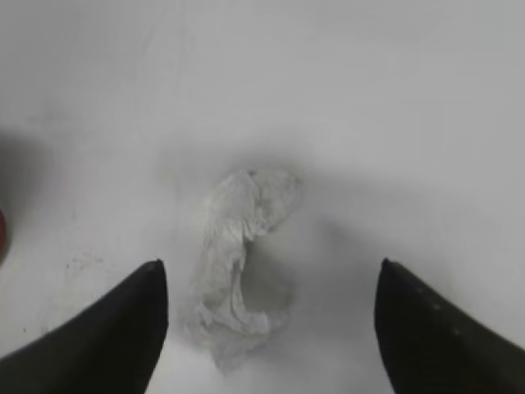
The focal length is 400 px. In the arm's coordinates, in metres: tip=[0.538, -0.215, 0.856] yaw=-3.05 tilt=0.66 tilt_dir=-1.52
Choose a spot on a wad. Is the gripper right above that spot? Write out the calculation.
Wad: at (239, 266)
Spot straight below the gripper: (259, 297)
Error right in the picture ≈ -0.011 m
Error up in the picture ≈ 0.017 m
Picture right, in the arm's axes = (cos(yaw), sin(yaw)) = (cos(-3.05), sin(-3.05)) = (-0.996, -0.091)
Picture up, in the arm's axes = (-sin(yaw), cos(yaw)) = (0.091, -0.996)
Move = error right * picture right + error up * picture up = -0.011 * (-0.996, -0.091) + 0.017 * (0.091, -0.996) = (0.013, -0.016) m
New position = tip + move = (0.538, -0.215) + (0.013, -0.016) = (0.551, -0.231) m
Distance to move = sqrt(0.013^2 + (-0.016)^2) = 0.021 m
Lined up (within 0.02 m)? 0.021 >= 0.02, so no
